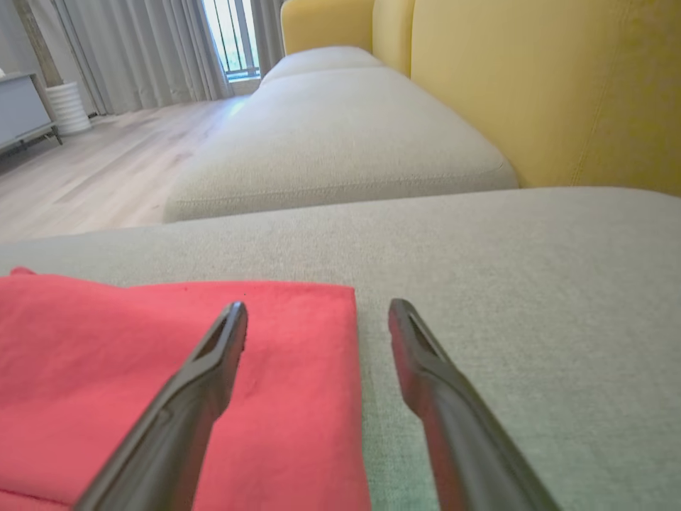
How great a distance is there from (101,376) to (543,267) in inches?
10.36

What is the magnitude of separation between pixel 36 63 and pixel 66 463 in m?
3.724

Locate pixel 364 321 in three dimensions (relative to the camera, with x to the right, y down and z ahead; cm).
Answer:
(1.4, 3.8, 20.1)

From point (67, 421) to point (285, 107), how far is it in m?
0.811

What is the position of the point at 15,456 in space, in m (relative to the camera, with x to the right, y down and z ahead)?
(-0.119, 0.073, 0.110)

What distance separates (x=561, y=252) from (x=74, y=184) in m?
2.066

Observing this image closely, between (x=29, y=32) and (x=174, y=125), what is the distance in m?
1.241

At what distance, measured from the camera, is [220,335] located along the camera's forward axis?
0.294 feet

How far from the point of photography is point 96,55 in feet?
10.072

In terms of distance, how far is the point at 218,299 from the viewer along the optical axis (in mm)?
174

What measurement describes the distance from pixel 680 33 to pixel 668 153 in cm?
13.5

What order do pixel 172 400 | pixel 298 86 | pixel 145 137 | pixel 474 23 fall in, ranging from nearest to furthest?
1. pixel 172 400
2. pixel 474 23
3. pixel 298 86
4. pixel 145 137

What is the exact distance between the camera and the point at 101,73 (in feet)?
10.318

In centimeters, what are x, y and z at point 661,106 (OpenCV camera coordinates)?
(36.5, -16.9, 42.2)

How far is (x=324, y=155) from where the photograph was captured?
54.8 cm

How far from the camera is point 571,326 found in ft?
0.640

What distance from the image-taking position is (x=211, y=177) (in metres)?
0.536

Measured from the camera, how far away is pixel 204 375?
77mm

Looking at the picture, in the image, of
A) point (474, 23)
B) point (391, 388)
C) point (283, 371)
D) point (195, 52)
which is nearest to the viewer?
point (283, 371)

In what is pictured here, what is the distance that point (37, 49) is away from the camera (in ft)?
8.059

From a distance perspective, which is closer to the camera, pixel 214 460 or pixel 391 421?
pixel 214 460

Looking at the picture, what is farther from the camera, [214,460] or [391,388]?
[391,388]

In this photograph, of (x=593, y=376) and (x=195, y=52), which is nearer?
(x=593, y=376)
